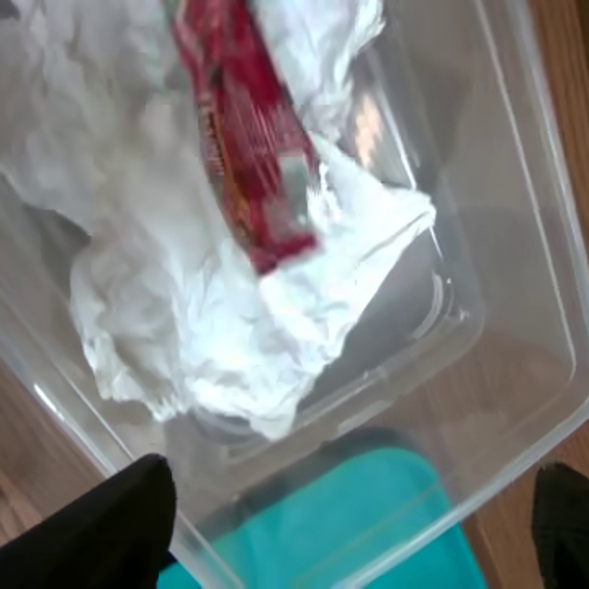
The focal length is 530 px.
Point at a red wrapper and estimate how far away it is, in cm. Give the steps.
Pixel: (247, 139)
Opposite edges: (202, 146), (295, 109)
Size in pixels = √((295 - 202)² + (146 - 109)²) = 100 px
Physical size ≈ 4.1 cm
Distance from the camera = focal length · physical size / size in pixels = 530 · 4.1 / 100 = 21.7 cm
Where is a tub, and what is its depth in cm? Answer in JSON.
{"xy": [550, 328], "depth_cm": 25.0}
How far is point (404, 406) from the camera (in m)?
0.318
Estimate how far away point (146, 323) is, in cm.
23.0
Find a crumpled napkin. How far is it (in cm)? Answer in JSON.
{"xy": [208, 328], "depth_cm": 24.4}
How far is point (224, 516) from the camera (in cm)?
30.2
